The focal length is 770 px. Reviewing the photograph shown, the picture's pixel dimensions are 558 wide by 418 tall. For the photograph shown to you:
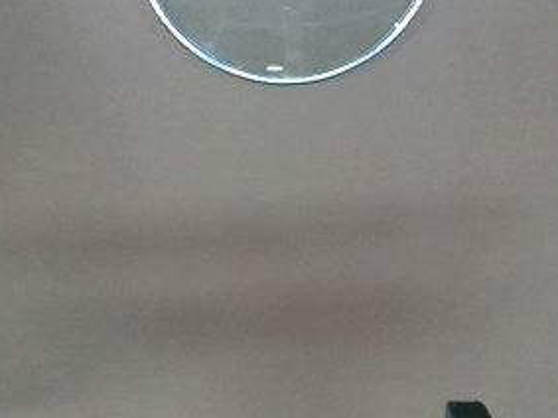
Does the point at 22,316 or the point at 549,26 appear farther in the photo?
the point at 22,316

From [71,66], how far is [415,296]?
0.34 metres

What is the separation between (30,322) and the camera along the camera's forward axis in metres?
0.65

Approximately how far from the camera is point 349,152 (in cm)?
61.5

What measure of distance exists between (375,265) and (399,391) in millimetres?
113

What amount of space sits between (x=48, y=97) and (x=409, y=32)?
0.958 feet

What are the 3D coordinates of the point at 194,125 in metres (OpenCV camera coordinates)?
(-0.068, -0.068, 0.610)

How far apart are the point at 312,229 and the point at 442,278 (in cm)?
11.5

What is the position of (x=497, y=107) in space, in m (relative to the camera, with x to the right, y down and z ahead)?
(0.174, -0.081, 0.605)

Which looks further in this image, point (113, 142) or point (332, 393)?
point (332, 393)

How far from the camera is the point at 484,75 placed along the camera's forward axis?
1.967 ft

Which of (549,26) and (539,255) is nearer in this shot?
(549,26)

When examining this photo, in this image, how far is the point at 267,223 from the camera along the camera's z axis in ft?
2.06

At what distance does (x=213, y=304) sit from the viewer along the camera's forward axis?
64.6cm

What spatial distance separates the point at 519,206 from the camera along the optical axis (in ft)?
2.05

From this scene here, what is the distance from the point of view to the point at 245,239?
2.075 feet

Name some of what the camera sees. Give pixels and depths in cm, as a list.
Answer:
- lid (359,0): 58.6 cm

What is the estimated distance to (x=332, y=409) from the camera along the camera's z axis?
668 mm
